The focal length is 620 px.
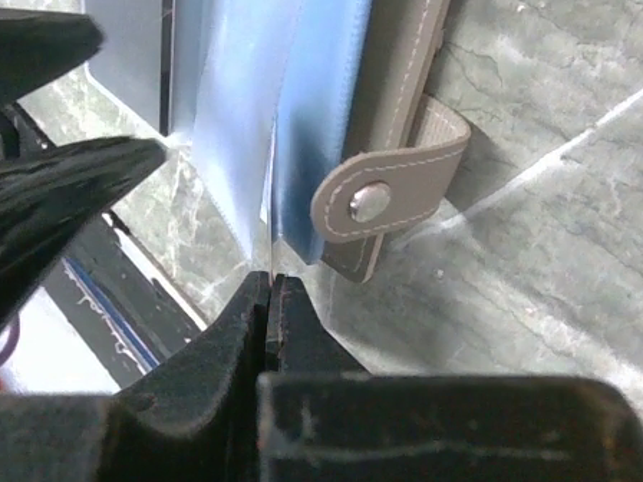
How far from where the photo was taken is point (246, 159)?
18.3 cm

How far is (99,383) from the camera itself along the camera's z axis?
399 mm

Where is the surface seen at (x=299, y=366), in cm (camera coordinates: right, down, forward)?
(-0.3, 1.8, 8.9)

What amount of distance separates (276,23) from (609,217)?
0.090 m

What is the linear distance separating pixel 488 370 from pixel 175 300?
161 mm

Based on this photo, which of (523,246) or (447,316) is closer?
(523,246)

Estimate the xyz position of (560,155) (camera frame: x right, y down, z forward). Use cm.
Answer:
(5.1, -1.8, 13.3)

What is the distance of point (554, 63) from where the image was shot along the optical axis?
0.416 ft

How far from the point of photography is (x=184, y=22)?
18.4 cm

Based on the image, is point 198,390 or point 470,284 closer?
point 198,390

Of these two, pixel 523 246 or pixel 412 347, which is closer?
pixel 523 246

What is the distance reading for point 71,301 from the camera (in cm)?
37.3

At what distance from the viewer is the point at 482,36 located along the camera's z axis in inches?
5.30

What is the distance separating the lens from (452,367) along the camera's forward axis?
18.0 centimetres

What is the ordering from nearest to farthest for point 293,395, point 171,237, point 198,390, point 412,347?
point 293,395
point 198,390
point 412,347
point 171,237

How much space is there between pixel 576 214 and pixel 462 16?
0.164ft

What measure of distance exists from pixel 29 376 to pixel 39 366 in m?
0.047

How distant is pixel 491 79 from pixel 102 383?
0.339 meters

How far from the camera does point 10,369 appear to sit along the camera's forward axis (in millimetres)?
551

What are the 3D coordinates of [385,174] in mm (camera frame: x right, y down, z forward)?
(13, -14, 130)

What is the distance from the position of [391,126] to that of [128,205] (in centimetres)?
17.3

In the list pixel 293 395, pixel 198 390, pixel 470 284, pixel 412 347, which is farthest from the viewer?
pixel 412 347

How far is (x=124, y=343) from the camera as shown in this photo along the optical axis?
336mm
